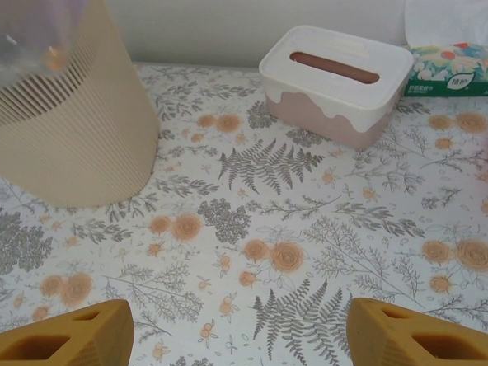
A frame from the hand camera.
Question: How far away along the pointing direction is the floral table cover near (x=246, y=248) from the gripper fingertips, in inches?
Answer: 11.3

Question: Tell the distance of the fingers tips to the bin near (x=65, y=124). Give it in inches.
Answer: 13.1

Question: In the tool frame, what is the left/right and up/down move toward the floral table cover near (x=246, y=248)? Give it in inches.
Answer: right 0.4, then down 7.0

